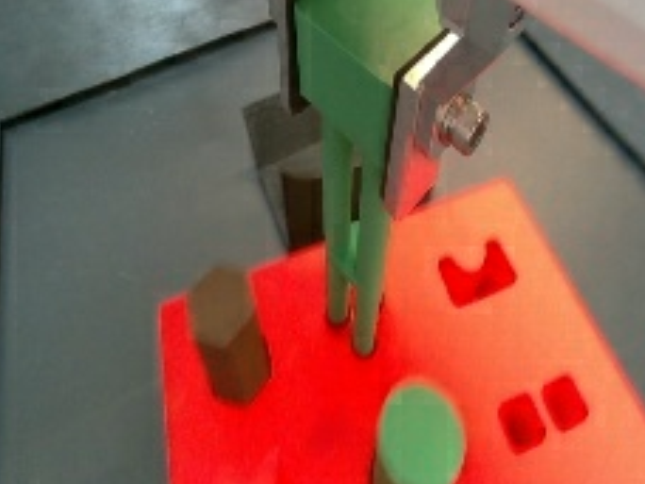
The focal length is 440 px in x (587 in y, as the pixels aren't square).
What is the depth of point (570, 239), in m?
0.328
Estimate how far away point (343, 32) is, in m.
0.129
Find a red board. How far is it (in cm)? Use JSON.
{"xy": [567, 479], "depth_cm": 20.4}
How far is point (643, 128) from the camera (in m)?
0.359
